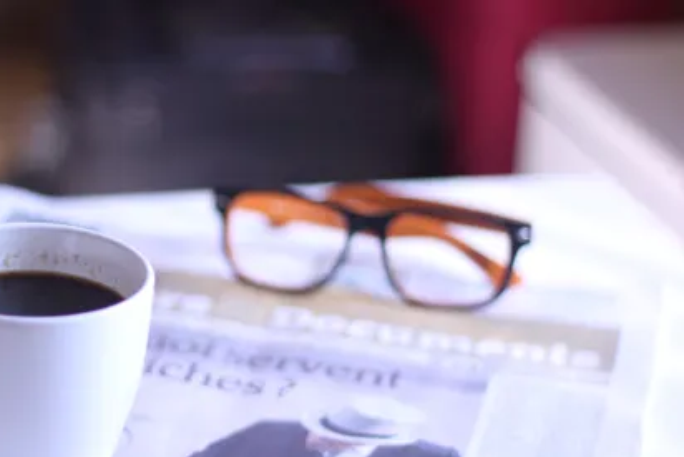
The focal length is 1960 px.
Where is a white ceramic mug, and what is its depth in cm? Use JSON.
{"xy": [19, 376], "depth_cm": 66.1}
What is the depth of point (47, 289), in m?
0.710
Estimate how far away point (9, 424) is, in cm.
67.0
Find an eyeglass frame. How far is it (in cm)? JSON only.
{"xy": [382, 230], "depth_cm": 89.8}
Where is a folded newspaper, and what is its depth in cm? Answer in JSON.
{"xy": [331, 378], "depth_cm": 81.3}
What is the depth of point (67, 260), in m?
0.722
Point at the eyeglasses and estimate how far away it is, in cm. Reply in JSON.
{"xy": [400, 231], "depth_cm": 90.6}
